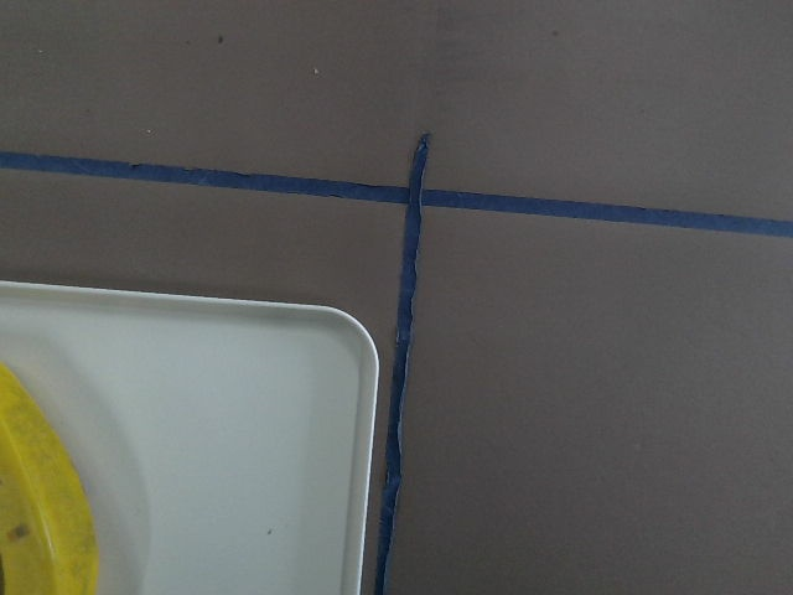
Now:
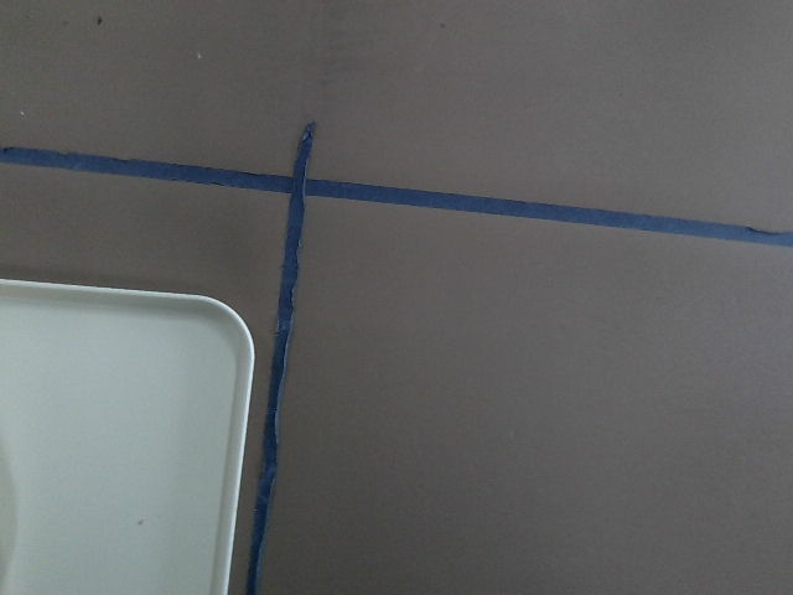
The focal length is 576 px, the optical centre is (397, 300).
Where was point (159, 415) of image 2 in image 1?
[285, 426]
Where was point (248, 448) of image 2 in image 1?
[372, 458]
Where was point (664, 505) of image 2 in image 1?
out of view
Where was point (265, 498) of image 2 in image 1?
[390, 509]
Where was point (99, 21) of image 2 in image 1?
[220, 40]
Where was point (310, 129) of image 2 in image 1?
[425, 140]
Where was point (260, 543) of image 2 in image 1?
[386, 554]
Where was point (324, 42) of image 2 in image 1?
[436, 53]
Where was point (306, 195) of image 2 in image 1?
[423, 205]
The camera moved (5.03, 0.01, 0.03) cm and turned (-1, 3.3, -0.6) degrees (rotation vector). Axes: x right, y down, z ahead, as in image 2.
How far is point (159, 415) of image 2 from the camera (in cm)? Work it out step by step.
Same point in image 1: (285, 426)
Lens distortion: small
Without the rotation = (285, 426) rotated by (1, -3.3, 0.6) degrees = (249, 416)
Disparity in x = 249 - 159 = 90 px
Pixels from centre = 249 - 397 = -148 px
Depth = (focal length * move right - pixels from centre * move ahead) / disparity = (576 * 5.03 - (-148) * 0.03) / 90 = (2897.28 - (-4.44)) / 90 = 2901.72 / 90 = 32.2 cm
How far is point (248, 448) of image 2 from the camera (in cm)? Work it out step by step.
Same point in image 1: (372, 458)
Lens distortion: small
Without the rotation = (372, 458) rotated by (1, -3.3, 0.6) degrees = (337, 447)
Disparity in x = 337 - 248 = 89 px
Pixels from centre = 337 - 397 = -60 px
Depth = (focal length * move right - pixels from centre * move ahead) / disparity = (576 * 5.03 - (-60) * 0.03) / 89 = (2897.28 - (-1.8)) / 89 = 2899.08 / 89 = 32.6 cm
